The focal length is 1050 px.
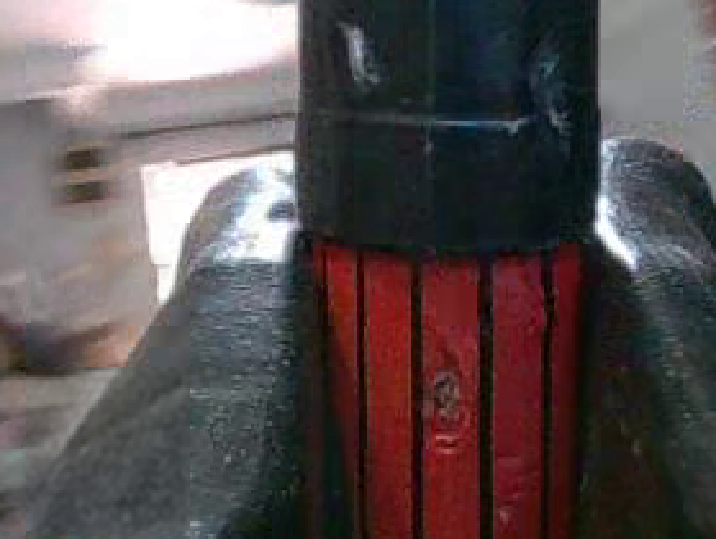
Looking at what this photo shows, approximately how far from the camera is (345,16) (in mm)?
69

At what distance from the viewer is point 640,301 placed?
6.9 cm

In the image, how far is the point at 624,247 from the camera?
7.4 centimetres

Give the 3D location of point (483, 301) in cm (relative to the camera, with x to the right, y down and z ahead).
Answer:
(0.9, 0.2, 7.2)

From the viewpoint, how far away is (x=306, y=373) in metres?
0.068

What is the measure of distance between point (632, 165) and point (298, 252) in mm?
28

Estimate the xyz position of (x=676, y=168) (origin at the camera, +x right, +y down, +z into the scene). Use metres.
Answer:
(0.026, -0.008, 0.085)

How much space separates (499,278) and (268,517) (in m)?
0.023

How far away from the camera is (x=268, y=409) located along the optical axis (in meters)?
0.063

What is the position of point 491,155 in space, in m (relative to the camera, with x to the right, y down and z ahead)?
(0.009, -0.008, 0.069)

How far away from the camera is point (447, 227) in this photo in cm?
7.1

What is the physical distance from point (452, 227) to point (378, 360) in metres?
0.011

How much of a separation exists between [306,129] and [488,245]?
0.051ft

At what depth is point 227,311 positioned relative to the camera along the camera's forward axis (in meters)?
0.070

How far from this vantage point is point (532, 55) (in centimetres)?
6.9

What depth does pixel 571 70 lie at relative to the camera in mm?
70
